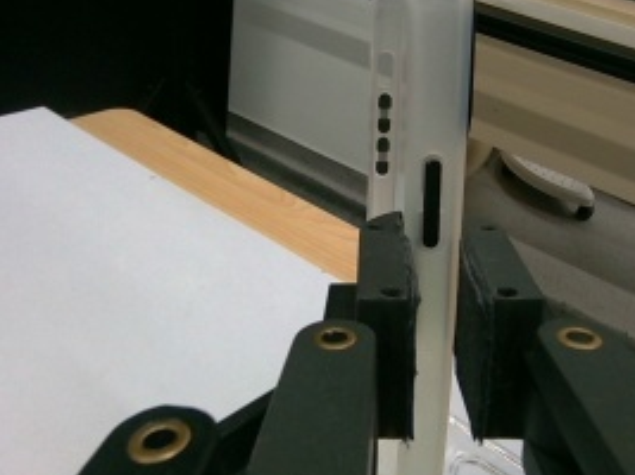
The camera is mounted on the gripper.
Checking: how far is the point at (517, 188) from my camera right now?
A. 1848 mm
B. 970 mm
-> A.
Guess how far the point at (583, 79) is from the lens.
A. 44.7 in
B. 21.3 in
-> A.
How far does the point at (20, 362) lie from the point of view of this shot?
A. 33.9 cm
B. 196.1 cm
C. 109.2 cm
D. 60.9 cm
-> A.
